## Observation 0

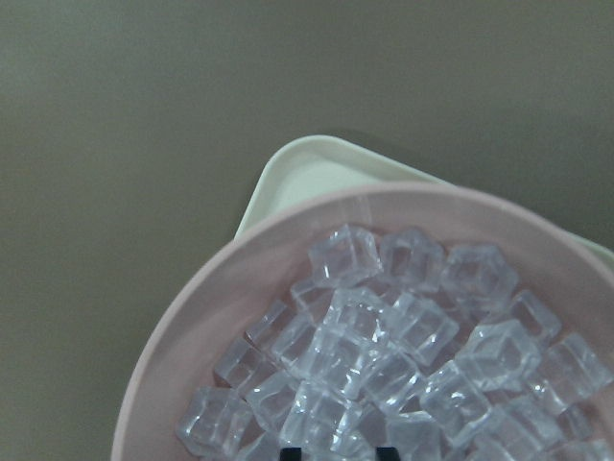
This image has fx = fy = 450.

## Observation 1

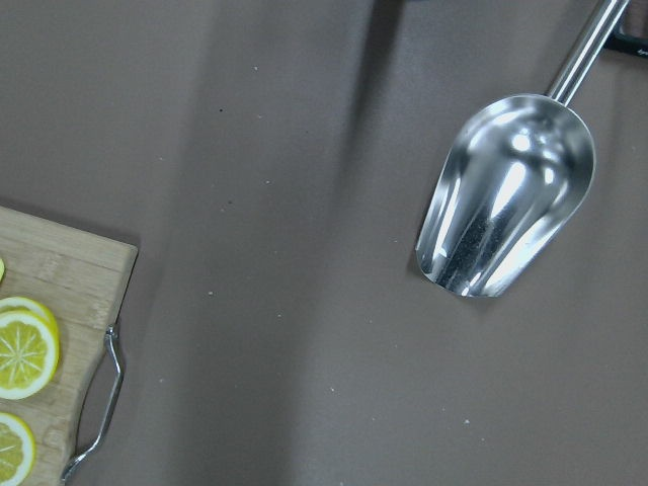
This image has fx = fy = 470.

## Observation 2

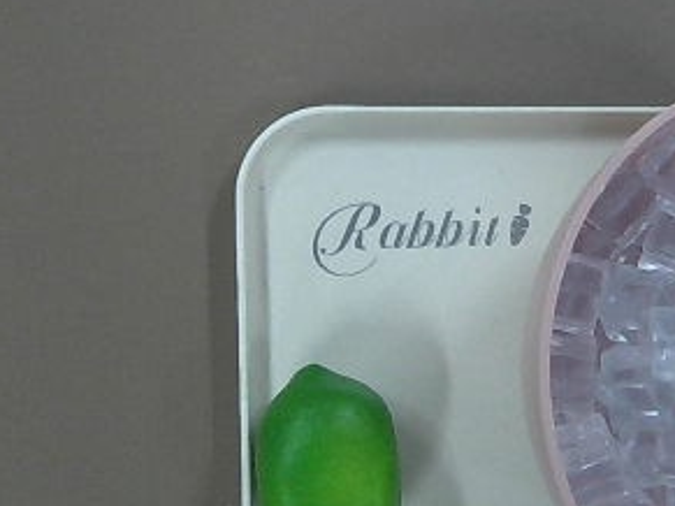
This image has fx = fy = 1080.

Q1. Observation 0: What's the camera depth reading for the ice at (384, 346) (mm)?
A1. 189

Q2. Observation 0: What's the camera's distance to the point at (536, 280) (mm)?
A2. 187

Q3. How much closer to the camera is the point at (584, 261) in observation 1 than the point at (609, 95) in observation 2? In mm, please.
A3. 73

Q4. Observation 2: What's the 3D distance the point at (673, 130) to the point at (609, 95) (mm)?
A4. 81

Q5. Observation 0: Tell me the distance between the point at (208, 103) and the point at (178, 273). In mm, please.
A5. 102

